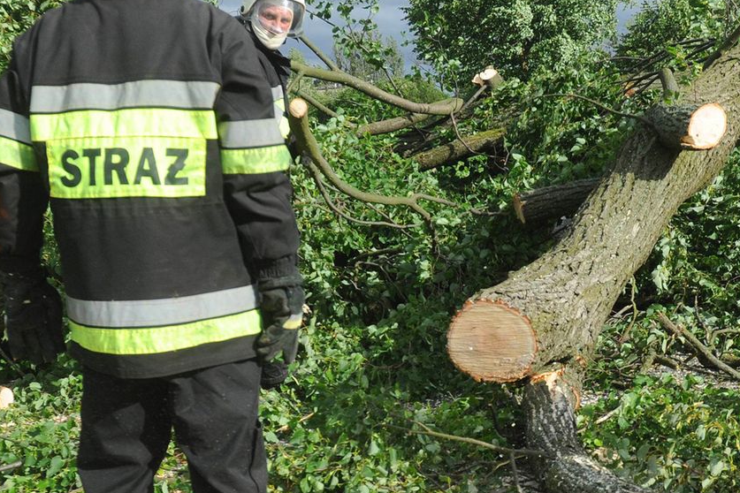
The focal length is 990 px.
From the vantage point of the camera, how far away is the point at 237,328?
2563 millimetres

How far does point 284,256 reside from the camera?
8.45 ft

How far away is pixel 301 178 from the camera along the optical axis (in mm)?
5683

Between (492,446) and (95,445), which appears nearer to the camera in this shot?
(95,445)

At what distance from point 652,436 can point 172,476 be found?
2008 mm

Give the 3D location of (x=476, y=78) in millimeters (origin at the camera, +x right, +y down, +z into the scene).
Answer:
(785, -1225, 7286)

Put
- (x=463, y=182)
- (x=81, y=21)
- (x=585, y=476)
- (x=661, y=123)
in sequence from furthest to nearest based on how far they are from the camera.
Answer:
(x=463, y=182) > (x=661, y=123) > (x=585, y=476) > (x=81, y=21)

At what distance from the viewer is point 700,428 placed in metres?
3.76

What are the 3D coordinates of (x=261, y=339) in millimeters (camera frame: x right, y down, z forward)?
(-287, 248, 2616)

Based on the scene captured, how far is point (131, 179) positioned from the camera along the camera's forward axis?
246 cm

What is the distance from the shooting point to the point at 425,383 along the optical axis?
4904 mm

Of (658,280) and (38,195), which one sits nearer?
(38,195)

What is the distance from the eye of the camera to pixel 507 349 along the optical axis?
4.05 meters

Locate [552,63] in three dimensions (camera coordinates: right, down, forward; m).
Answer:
(1.28, -1.28, 6.98)

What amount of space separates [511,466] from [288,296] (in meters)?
1.83

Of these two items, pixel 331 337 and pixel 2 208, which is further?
pixel 331 337

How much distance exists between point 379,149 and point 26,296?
4093 mm

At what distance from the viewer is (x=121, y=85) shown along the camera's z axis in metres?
2.47

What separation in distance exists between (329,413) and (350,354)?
1.02 m

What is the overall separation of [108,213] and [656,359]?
3.38 m

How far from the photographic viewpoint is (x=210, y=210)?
99.7 inches

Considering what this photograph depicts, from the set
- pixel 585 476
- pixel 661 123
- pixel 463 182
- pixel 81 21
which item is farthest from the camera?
pixel 463 182

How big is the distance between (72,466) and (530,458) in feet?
6.34
